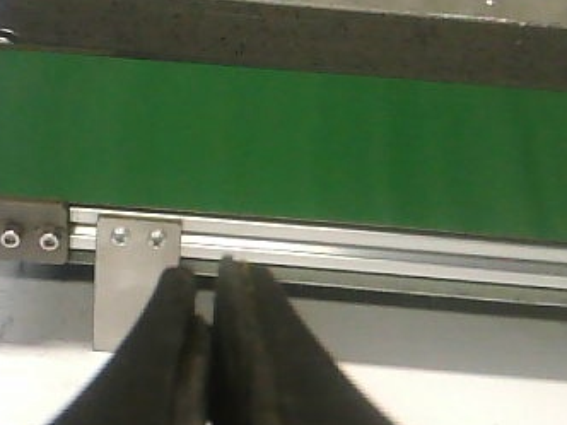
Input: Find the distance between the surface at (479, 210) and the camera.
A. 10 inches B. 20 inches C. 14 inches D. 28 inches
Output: C. 14 inches
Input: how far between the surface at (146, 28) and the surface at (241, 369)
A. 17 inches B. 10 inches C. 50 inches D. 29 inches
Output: A. 17 inches
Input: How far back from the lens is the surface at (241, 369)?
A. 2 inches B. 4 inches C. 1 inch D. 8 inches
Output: B. 4 inches
